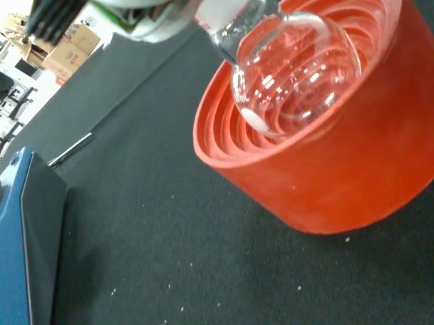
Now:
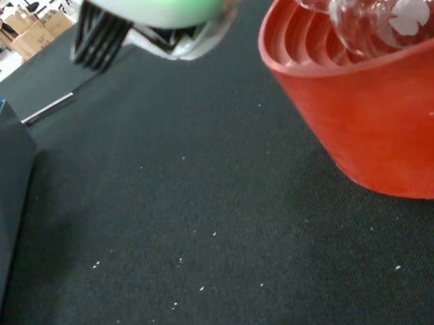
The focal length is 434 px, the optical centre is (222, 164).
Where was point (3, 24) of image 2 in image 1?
[32, 45]
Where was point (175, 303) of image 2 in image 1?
[165, 321]
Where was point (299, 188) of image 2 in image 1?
[247, 224]
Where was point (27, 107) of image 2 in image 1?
[57, 144]
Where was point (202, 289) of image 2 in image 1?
[182, 309]
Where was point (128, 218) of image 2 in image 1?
[134, 251]
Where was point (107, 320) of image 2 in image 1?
out of view
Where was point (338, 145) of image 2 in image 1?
[256, 200]
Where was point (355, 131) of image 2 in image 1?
[257, 195]
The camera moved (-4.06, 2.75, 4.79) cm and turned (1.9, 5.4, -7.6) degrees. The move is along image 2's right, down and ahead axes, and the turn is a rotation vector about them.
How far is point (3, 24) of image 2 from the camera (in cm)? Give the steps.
Match in image 1: (32, 45)
Lens distortion: small
Without the rotation = (32, 45) rotated by (-1.9, -5.4, 7.6) degrees = (1, 28)
Shift in y = 28 - 24 = 4 px, too small to triangulate
Depth by eye ≈ 418.7 cm
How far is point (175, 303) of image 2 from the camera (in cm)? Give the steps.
Match in image 1: (165, 321)
Lens distortion: small
Without the rotation = (165, 321) rotated by (-1.9, -5.4, 7.6) degrees = (100, 329)
Shift in x = 100 - 175 = -75 px
Pixels from centre = 100 - 222 = -122 px
Depth = (focal length · move right - pixels from centre · move ahead) / shift = (434 · (-4.06) - (-122) · 4.79) / (-75) = (-1762.04 - (-584.38)) / (-75) = -1177.66 / (-75) = 15.7 cm
